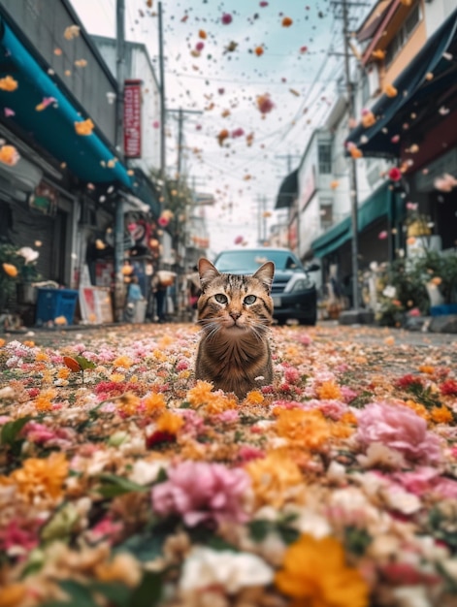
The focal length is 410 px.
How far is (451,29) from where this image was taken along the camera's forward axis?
6.75 m

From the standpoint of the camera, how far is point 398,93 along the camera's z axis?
9.45m

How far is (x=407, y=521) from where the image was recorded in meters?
0.94

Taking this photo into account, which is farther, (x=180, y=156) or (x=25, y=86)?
(x=180, y=156)

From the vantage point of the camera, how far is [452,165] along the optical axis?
9.61 m

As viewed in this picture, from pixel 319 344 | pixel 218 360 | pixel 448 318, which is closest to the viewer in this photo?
pixel 218 360

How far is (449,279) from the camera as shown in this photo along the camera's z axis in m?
9.23

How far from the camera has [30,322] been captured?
9.09 metres

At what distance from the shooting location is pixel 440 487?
110 cm

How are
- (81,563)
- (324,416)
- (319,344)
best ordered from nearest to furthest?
(81,563) → (324,416) → (319,344)

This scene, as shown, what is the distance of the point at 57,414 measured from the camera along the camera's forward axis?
1629 mm

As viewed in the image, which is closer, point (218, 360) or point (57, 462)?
point (57, 462)

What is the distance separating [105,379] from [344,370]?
208 centimetres

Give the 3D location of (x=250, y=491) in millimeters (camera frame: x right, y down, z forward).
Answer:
(49, 415, 905)

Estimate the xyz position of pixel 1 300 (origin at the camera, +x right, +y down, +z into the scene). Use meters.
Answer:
(-4.27, -0.06, 7.69)

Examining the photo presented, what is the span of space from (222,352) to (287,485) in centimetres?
169

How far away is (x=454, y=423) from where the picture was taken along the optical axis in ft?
6.56

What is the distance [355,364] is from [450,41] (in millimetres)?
6022

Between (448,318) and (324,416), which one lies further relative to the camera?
(448,318)

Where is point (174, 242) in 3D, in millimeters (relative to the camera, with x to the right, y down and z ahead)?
(-3245, -3621, 24422)

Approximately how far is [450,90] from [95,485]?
10269 millimetres

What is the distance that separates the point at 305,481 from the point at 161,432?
1.53 feet

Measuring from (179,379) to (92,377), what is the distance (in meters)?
0.64
